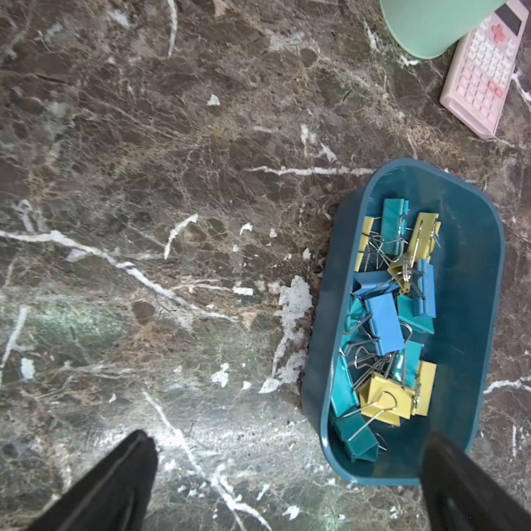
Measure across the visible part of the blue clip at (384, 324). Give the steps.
Real span: about 5.1 cm
Edge pixels: (377, 295), (391, 351)
Apparent span = sqrt((391 - 377)^2 + (351 - 295)^2) = 58 px
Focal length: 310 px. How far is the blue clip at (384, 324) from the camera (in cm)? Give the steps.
Distance from the camera = focal length * real span / apparent span = 310 * 5.1 / 58 = 27.3 cm
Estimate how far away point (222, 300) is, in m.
0.26
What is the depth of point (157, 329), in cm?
24.4
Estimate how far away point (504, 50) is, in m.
0.36
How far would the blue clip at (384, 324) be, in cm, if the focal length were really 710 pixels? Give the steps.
Distance from the camera = focal length * real span / apparent span = 710 * 5.1 / 58 = 62.4 cm
